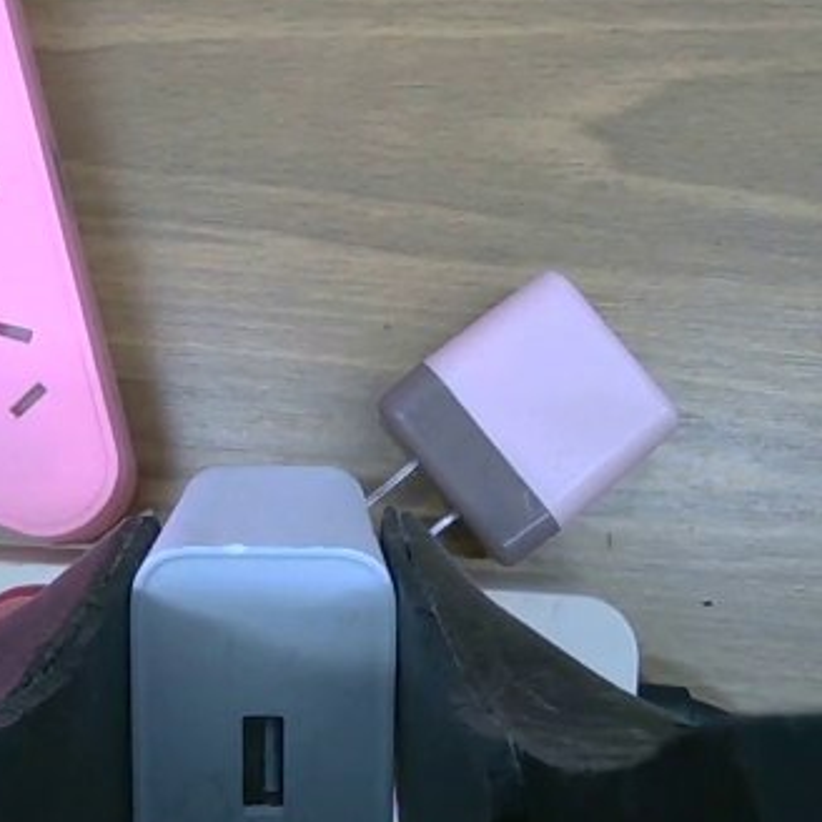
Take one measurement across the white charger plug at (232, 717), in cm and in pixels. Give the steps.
True span ≈ 3.0 cm
Edge pixels: (134, 717), (392, 717)
Span in the image = 392 - 134 = 258 px
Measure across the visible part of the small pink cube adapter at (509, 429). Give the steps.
True span ≈ 4.4 cm
Edge pixels: (441, 489), (615, 337)
Span in the image = √((615 - 441)² + (489 - 337)²) = 231 px
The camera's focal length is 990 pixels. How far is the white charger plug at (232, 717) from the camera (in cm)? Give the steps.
Depth = focal length × true span / span in the image = 990 × 3.0 / 258 = 11.5 cm
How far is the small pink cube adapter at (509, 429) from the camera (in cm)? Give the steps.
Depth = focal length × true span / span in the image = 990 × 4.4 / 231 = 18.9 cm
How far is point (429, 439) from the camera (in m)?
0.187
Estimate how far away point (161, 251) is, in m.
0.220
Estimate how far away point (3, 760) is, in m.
0.074
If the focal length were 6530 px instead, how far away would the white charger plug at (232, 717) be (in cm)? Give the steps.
Depth = focal length × true span / span in the image = 6530 × 3.0 / 258 = 75.9 cm
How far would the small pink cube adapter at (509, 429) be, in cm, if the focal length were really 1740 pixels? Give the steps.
Depth = focal length × true span / span in the image = 1740 × 4.4 / 231 = 33.1 cm
